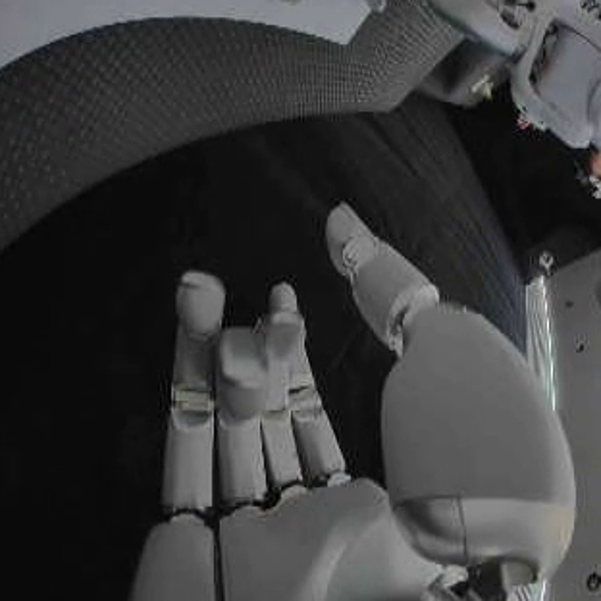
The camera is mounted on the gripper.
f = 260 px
Please tell me the depth of the surface at <365, 78> as seen from the camera. Give it in m. No need to be exact.
Roughly 0.44 metres.

Need depth of the surface at <160, 120> from the camera. Give it in m. No need to be exact.
The depth is 0.23 metres.

Okay, the surface at <393, 64> versus the surface at <280, 103>: which one's closer to the camera?
The surface at <280, 103> is in front.

What's the distance from my viewpoint to the surface at <230, 108> in m? No need to be exact.
About 0.29 metres from the camera.

From where this photo was taken, how far away is the surface at <359, 72> in m? No need to be exact.
About 0.41 metres.

distance the surface at <393, 64> and the surface at <411, 64>
Give it in m. No need to be exact.
Just about 0.08 metres.

